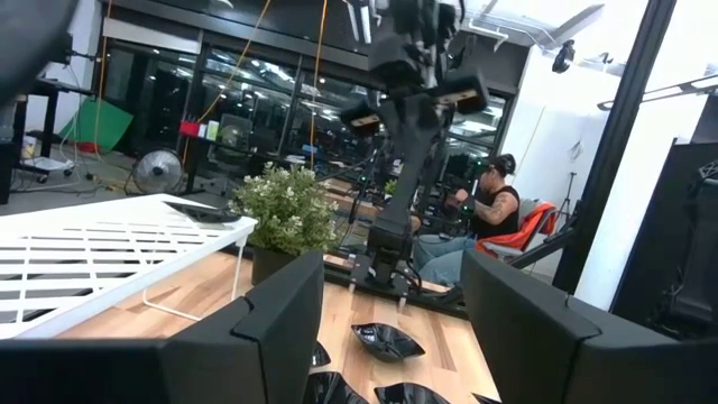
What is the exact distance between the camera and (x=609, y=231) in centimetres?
345.6

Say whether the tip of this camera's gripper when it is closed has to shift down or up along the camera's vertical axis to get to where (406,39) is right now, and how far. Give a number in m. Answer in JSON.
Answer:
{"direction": "up", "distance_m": 0.221}

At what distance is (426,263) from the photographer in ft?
8.16

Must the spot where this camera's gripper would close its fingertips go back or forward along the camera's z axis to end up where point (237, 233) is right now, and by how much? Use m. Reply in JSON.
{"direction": "forward", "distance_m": 0.317}

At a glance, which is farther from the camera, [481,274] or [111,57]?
[111,57]

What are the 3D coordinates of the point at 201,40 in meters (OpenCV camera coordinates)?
(-1.902, -1.960, 4.286)

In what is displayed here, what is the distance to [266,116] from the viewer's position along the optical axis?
4357 mm

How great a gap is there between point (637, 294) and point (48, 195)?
468.8 cm

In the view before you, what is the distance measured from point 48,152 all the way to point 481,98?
4.49m

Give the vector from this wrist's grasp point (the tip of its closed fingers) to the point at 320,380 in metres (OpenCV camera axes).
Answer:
(-0.055, 0.173, 0.289)

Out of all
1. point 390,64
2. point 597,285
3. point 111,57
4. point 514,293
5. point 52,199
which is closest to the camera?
point 514,293

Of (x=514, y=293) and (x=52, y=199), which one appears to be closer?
(x=514, y=293)

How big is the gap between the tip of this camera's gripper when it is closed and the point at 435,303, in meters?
0.70

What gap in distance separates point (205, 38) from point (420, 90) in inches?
183.70

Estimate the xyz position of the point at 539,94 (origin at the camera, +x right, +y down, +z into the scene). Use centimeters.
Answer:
(195.4, -122.4, 397.9)

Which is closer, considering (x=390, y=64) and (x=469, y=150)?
(x=390, y=64)

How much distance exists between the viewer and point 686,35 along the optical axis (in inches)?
126.87

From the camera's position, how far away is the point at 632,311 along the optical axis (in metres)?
2.53

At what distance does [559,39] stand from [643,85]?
385.0cm

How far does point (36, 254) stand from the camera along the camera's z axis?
0.881 ft

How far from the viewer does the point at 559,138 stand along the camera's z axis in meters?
3.92

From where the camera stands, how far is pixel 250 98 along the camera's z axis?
4344 mm

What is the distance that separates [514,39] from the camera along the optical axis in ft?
13.39

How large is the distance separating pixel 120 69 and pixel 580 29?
5.20 metres

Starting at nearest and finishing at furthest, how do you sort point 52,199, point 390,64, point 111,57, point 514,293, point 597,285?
point 514,293
point 390,64
point 52,199
point 597,285
point 111,57

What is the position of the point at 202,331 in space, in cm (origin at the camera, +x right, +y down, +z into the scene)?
(-2.7, 2.1, 6.0)

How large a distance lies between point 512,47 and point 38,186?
499.9 cm
